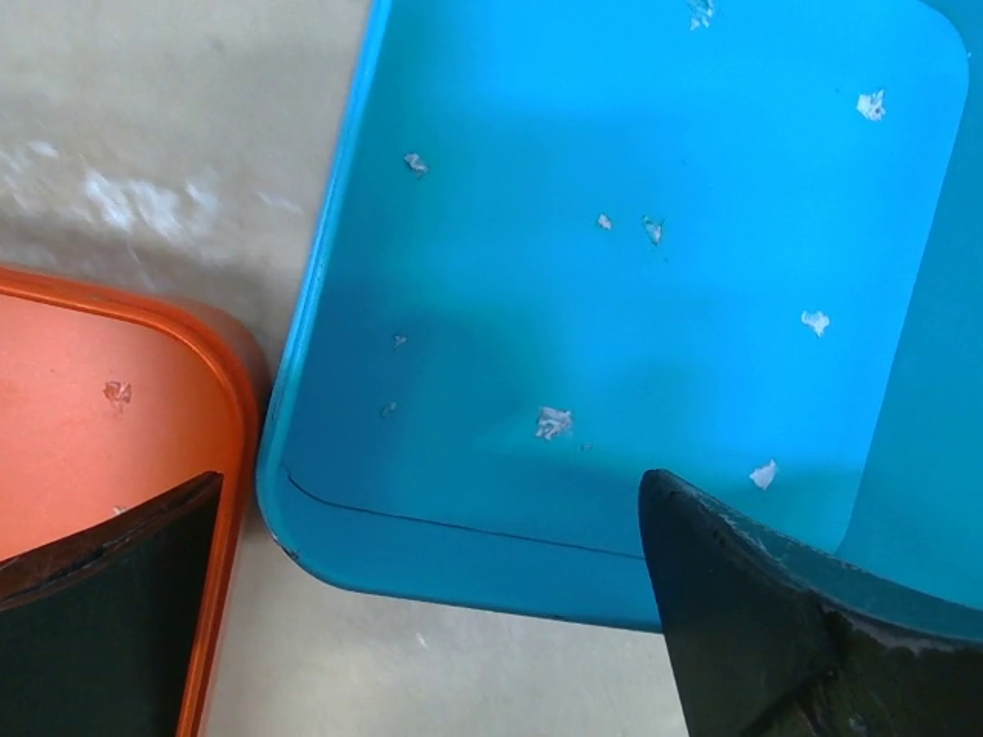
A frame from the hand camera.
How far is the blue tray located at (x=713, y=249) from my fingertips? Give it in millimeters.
Approx. 103 millimeters.
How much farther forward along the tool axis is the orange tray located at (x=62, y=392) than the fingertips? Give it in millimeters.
Approx. 17 millimeters.
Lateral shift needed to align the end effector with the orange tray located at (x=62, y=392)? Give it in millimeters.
Left: 87 millimeters.
